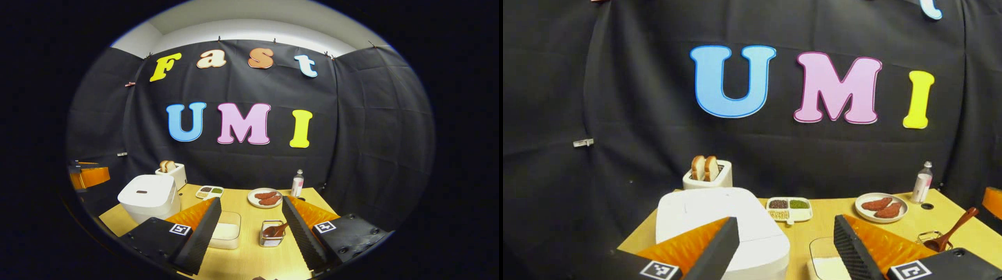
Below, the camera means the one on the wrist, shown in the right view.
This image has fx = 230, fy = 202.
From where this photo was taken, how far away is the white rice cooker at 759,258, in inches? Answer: 12 in
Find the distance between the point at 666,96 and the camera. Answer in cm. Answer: 83 cm
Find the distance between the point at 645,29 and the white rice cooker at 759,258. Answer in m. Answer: 0.99 m
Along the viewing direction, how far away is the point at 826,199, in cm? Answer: 81 cm
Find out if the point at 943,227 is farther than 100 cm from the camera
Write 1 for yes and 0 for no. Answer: 0
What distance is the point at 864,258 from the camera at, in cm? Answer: 8 cm
